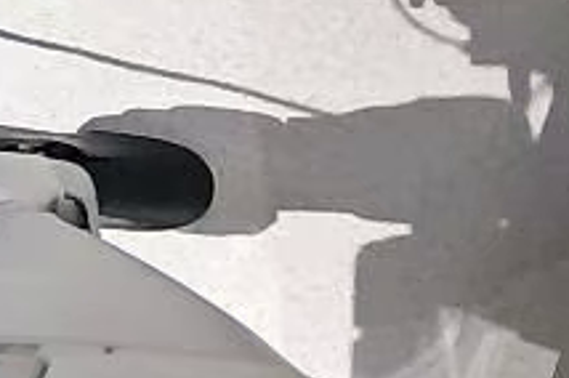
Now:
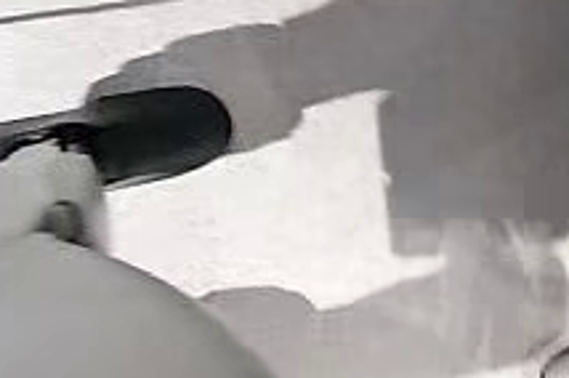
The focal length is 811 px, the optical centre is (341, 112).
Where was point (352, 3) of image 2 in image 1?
[354, 116]
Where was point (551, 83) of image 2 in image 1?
[526, 244]
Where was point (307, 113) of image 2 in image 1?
[282, 215]
